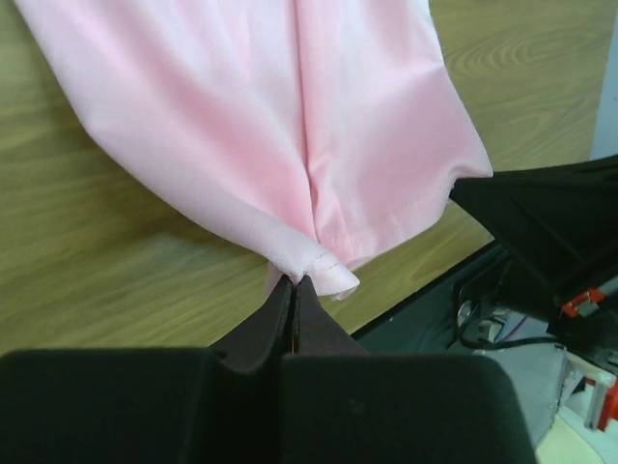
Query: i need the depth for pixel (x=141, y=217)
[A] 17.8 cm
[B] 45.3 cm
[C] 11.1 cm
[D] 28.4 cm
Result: A
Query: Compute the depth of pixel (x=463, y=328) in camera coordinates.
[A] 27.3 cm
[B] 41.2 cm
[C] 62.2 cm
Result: B
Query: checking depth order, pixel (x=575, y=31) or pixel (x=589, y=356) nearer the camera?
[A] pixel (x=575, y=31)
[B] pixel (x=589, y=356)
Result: B
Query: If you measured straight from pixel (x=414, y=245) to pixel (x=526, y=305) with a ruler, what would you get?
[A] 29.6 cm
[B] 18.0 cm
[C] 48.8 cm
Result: B
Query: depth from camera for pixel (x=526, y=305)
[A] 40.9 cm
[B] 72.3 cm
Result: A
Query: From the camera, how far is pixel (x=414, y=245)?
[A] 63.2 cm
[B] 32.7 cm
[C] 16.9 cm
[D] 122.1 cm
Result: B
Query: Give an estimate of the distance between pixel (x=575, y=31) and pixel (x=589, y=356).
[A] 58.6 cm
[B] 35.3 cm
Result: B
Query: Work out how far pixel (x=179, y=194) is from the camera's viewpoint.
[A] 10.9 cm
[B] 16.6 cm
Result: B
